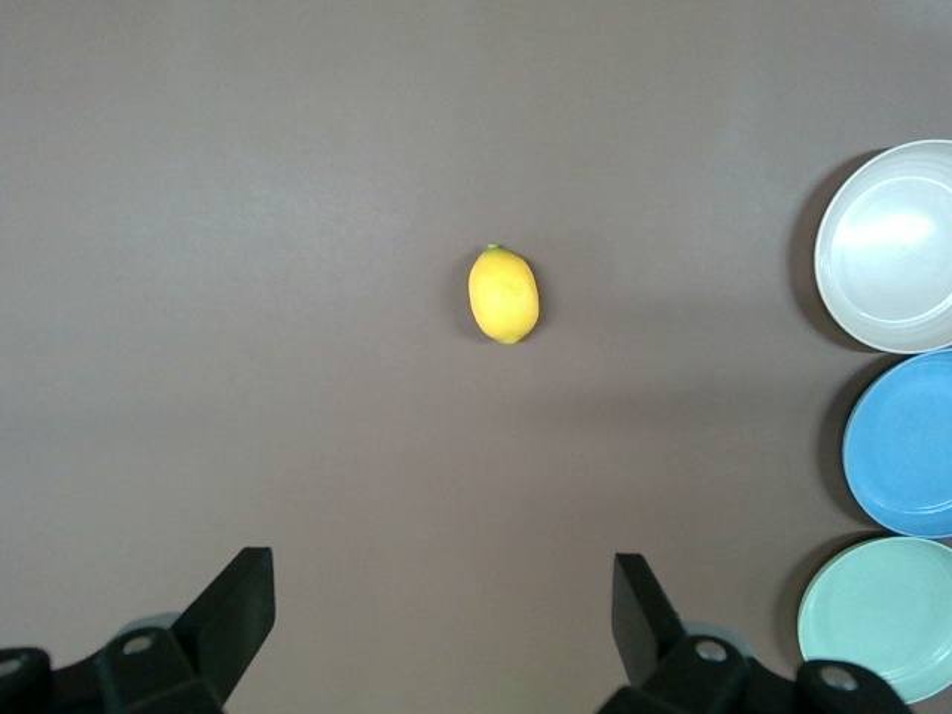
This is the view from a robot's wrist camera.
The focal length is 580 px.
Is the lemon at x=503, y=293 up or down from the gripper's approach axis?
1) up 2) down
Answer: 1
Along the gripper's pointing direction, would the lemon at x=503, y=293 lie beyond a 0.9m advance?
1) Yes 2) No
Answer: 2
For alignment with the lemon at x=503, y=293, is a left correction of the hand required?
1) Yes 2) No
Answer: 2
